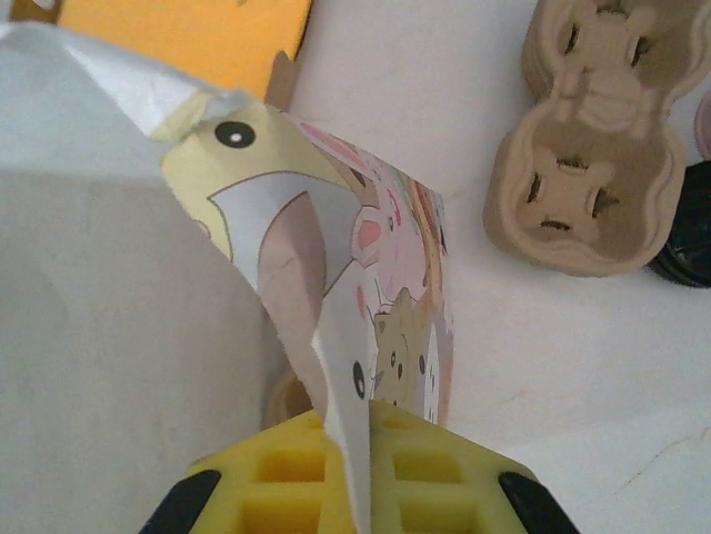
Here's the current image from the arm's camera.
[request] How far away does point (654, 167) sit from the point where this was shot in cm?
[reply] 26.7 cm or so.
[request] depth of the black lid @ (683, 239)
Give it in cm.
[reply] It's roughly 31.0 cm from the lens.
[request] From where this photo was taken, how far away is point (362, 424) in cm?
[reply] The depth is 6.4 cm.
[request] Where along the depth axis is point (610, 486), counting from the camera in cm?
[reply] 33.5 cm or so.
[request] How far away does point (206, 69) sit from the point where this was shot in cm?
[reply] Estimated at 35.0 cm.
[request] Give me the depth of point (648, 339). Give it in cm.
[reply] It's 33.7 cm away.
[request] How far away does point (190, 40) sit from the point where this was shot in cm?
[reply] That's 35.1 cm.
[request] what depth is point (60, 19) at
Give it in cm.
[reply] It's 36.0 cm away.
